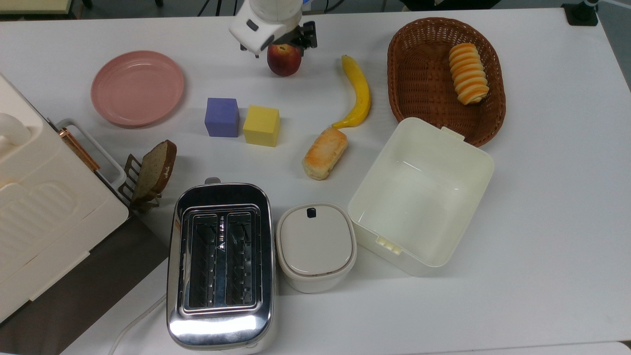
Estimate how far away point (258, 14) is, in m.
0.702
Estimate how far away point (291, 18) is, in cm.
71.1
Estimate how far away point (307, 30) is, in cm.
82.6
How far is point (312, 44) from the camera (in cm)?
86.5
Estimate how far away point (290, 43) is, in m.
0.848
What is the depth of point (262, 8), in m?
0.684
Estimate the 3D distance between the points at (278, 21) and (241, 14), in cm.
6.4
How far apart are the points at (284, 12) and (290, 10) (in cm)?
1.0
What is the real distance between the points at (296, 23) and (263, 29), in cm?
6.4
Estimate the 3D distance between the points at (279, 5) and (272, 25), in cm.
5.6
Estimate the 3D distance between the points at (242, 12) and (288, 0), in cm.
9.9
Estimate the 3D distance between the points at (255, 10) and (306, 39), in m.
0.192
